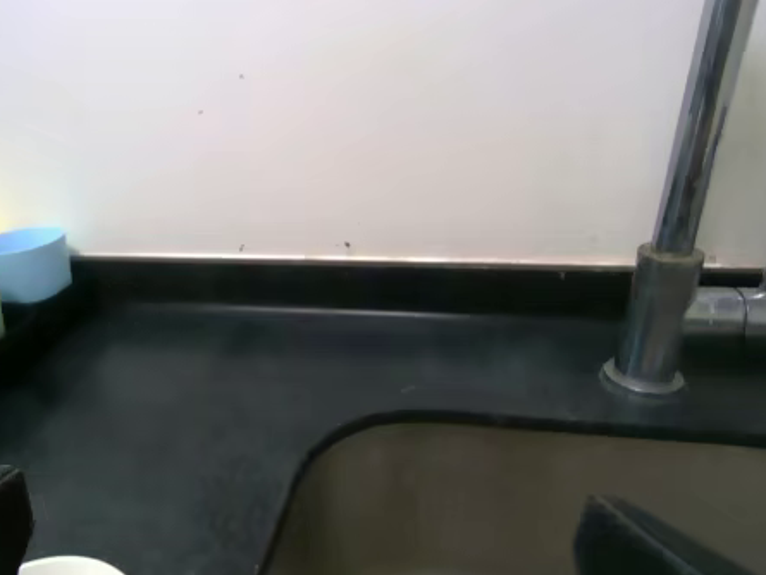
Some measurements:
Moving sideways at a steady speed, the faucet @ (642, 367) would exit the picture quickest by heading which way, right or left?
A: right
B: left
A
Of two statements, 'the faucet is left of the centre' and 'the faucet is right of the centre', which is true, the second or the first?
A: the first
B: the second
B
